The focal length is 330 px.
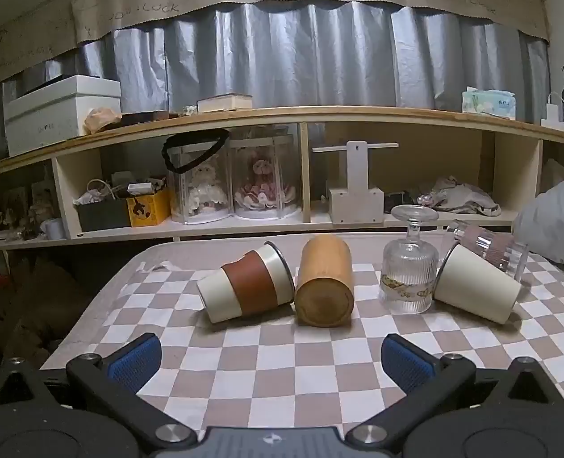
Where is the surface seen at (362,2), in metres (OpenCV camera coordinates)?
(0.268, -0.753, 0.892)

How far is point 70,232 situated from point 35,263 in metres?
0.160

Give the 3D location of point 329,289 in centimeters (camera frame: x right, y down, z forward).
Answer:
(5.2, 6.5, 35.6)

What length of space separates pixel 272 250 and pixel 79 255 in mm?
778

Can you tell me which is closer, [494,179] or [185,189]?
[185,189]

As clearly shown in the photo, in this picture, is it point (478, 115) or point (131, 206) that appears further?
point (131, 206)

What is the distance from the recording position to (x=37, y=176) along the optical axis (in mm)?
1016

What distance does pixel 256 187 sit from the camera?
0.878 m

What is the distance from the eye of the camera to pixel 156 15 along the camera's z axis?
0.903 m

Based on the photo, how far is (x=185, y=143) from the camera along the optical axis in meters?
0.823

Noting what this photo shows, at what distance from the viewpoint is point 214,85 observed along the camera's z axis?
100.0cm

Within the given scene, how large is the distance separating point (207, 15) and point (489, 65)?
995 millimetres

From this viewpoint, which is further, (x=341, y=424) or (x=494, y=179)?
(x=494, y=179)

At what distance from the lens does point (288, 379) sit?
295 mm

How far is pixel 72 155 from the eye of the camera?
84.3 centimetres

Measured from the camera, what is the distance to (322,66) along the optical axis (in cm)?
98.6

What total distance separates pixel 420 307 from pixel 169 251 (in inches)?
22.03

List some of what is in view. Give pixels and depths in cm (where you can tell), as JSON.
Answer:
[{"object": "ribbed stemmed glass", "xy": [408, 268]}, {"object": "brown sleeve", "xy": [245, 283], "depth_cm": 37.3}, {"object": "checkered cloth", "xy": [272, 361], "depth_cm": 32.0}, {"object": "plain cream cup", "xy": [478, 285], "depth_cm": 34.0}, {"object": "long wooden shelf", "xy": [272, 116], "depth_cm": 73.2}, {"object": "brown band", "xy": [491, 245]}]
